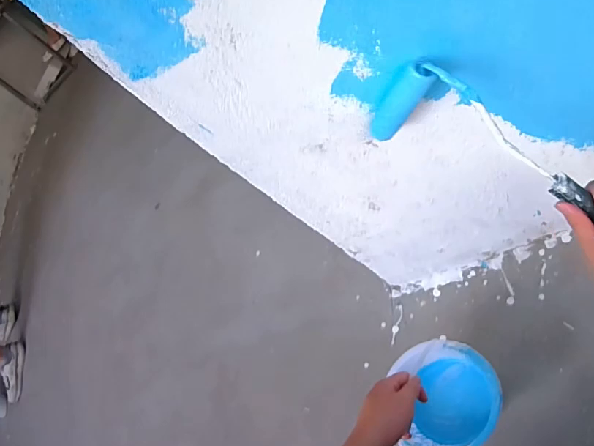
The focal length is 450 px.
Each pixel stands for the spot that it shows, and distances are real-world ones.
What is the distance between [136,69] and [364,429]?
414 mm

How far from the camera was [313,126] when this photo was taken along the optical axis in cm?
45.1

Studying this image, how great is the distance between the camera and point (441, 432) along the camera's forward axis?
618mm

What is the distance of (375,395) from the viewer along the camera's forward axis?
498 millimetres

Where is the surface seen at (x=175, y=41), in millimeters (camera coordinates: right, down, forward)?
(-110, -148, 348)

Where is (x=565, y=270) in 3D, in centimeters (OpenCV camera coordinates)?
(44.0, 7.6, 65.0)

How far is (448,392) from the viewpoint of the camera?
652 millimetres

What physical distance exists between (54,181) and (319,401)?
6.232 ft

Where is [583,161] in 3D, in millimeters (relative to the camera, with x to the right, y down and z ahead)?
(370, -90, 506)

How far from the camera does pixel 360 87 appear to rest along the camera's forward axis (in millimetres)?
411

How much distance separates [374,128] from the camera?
1.440 ft

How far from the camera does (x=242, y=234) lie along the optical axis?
1.116 meters

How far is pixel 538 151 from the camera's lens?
49.3 cm

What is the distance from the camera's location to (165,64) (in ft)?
1.207
